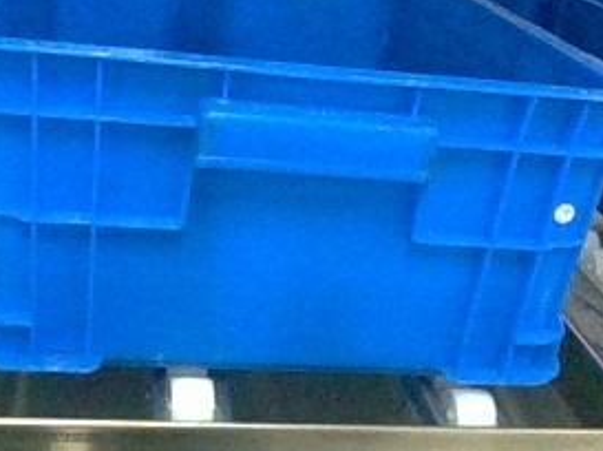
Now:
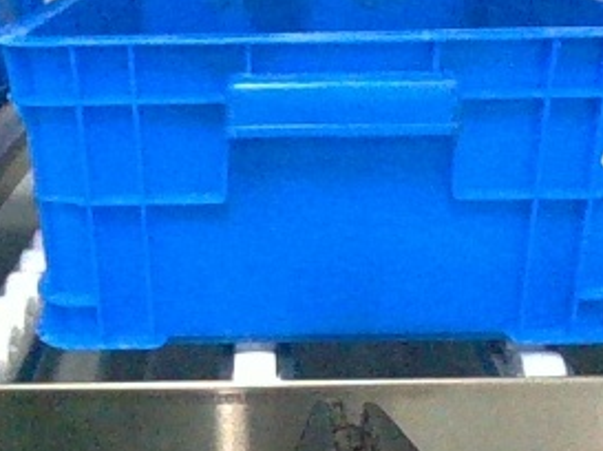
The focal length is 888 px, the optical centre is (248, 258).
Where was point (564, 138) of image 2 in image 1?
[524, 190]
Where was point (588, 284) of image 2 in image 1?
[524, 329]
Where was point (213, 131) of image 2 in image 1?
[178, 155]
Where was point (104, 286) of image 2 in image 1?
[42, 306]
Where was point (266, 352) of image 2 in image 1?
[202, 379]
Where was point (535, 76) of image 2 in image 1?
[508, 130]
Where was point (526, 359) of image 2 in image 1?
[459, 397]
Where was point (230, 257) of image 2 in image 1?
[179, 284]
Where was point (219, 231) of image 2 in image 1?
[171, 257]
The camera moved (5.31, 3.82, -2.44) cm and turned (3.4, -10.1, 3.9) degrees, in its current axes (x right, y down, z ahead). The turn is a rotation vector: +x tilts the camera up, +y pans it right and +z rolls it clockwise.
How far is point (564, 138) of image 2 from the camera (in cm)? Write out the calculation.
Match in image 1: (524, 190)
Lens distortion: small
Corrected for the turn = (524, 190) rotated by (-3.4, 10.1, -3.9) degrees = (702, 214)
Disparity in x = 702 - 564 = 138 px
Pixels from centre = 702 - 248 = 454 px
Depth = (focal length · move right - pixels from centre · move ahead) / disparity = (888 · 5.31 - 454 · (-2.44)) / 138 = (4715.28 - (-1107.76)) / 138 = 5823.04 / 138 = 42.2 cm
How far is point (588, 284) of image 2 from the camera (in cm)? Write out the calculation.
Match in image 1: (524, 329)
Lens distortion: small
Corrected for the turn = (524, 329) rotated by (-3.4, 10.1, -3.9) degrees = (717, 364)
Disparity in x = 717 - 588 = 129 px
Pixels from centre = 717 - 248 = 469 px
Depth = (focal length · move right - pixels from centre · move ahead) / disparity = (888 · 5.31 - 469 · (-2.44)) / 129 = (4715.28 - (-1144.36)) / 129 = 5859.64 / 129 = 45.4 cm
